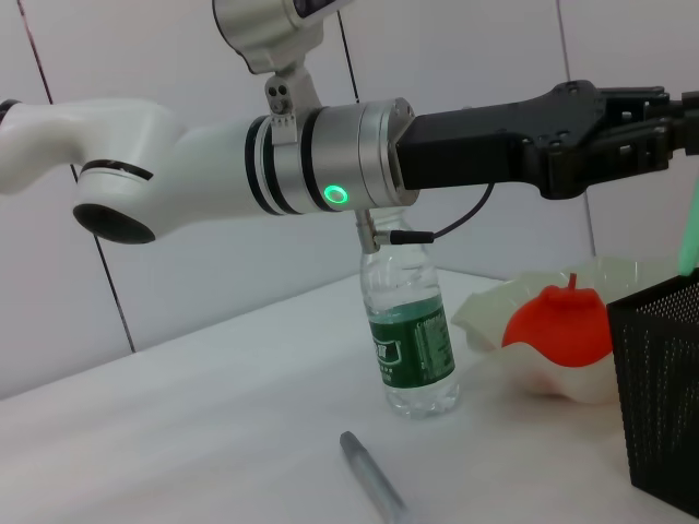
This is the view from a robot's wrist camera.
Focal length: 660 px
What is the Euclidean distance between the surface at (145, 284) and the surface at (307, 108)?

That's roughly 56.3 centimetres.

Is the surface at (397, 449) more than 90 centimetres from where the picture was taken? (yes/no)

no

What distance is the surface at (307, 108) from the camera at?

The camera is 38.3 centimetres from the surface at (307, 108).

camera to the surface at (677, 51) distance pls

It's about 52.7 centimetres away.

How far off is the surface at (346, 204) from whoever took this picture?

The surface at (346, 204) sits about 38.8 centimetres away.

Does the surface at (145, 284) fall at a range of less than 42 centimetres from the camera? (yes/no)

no

